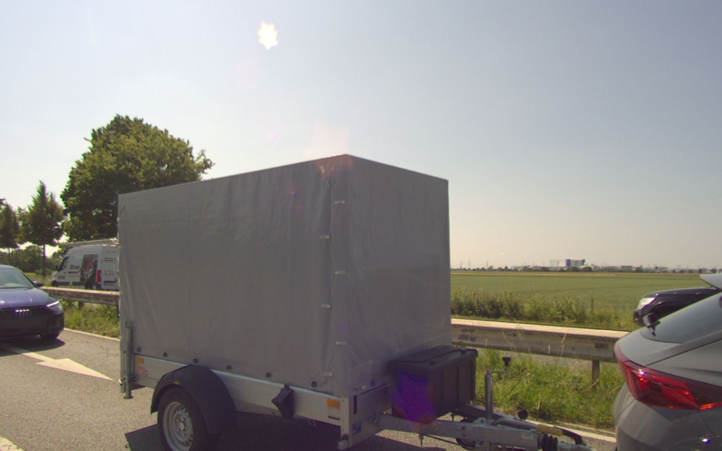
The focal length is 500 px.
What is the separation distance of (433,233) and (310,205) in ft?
3.55

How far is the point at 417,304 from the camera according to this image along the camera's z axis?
3454 millimetres

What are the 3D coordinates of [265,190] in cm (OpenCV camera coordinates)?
(-63, -22, 327)

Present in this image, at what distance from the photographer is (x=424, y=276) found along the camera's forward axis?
3.56 meters

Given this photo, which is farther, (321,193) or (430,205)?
(430,205)

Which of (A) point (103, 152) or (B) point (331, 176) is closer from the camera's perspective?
(B) point (331, 176)

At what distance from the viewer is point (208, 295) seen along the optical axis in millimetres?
3539

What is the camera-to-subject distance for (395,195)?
10.9ft

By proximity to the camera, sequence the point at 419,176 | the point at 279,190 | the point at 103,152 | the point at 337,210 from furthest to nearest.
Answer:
1. the point at 103,152
2. the point at 419,176
3. the point at 279,190
4. the point at 337,210

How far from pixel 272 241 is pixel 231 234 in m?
0.44

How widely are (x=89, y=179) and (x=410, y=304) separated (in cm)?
3262

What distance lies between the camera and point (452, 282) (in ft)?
12.8

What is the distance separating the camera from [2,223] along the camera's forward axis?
56188 mm

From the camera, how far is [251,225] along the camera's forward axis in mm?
3306

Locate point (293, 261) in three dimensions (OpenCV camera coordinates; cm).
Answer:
(-41, 21, 307)

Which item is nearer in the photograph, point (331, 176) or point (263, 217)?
point (331, 176)

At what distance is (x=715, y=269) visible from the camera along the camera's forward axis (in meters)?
2.43

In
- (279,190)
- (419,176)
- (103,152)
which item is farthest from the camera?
(103,152)

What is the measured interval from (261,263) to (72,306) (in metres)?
12.4

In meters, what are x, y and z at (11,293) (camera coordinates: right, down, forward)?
(-6.25, 1.17, 8.39)

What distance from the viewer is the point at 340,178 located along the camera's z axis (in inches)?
115

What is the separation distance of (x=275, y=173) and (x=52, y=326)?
24.4 ft

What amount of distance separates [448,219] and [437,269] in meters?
0.42
